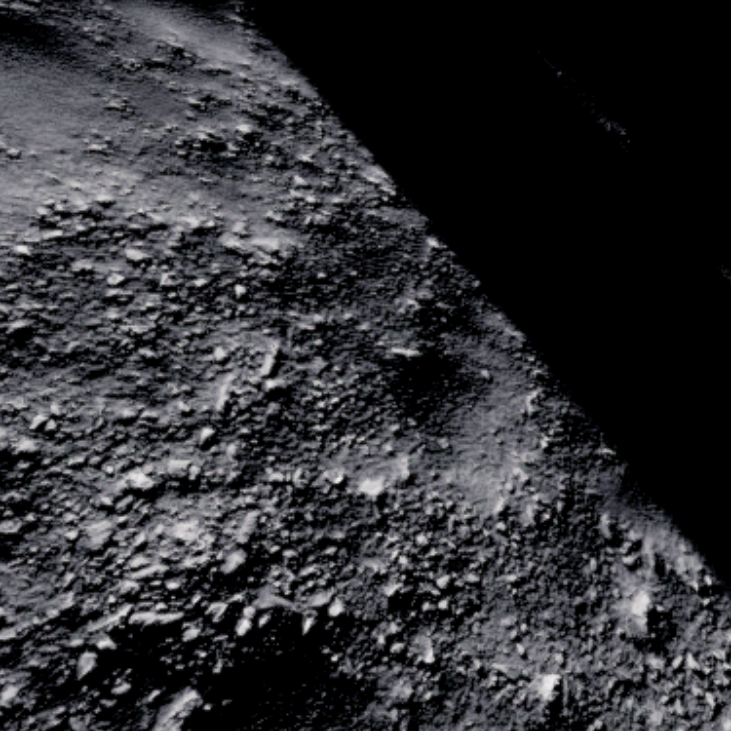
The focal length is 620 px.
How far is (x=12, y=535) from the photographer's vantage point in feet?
4.81

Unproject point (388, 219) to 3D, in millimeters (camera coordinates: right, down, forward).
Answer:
(113, -754, 3114)

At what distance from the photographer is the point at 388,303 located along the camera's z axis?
2692mm

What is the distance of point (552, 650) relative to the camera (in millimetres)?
2048

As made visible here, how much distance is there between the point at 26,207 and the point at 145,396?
836mm

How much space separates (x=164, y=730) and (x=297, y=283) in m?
1.54

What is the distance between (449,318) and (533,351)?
0.46 m

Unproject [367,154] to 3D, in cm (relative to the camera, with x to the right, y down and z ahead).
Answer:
(1, -122, 346)

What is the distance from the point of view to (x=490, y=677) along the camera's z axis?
74.3 inches

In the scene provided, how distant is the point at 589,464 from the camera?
269 centimetres

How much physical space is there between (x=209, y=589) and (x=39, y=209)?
1.39 meters

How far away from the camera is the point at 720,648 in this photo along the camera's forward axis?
7.93ft

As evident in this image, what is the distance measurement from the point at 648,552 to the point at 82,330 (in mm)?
2186

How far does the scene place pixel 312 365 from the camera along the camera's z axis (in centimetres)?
225

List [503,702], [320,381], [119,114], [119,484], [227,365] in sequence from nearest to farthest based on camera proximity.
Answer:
[119,484]
[503,702]
[227,365]
[320,381]
[119,114]

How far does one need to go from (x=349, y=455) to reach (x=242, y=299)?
69 cm

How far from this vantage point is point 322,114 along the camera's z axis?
353 centimetres

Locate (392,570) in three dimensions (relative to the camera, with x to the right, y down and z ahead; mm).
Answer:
(72, 584, 1928)

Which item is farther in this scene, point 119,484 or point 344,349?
point 344,349

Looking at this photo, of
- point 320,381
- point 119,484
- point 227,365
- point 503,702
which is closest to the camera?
point 119,484

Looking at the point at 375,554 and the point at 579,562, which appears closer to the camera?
the point at 375,554

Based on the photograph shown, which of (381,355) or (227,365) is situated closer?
(227,365)

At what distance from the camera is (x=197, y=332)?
2.08 m
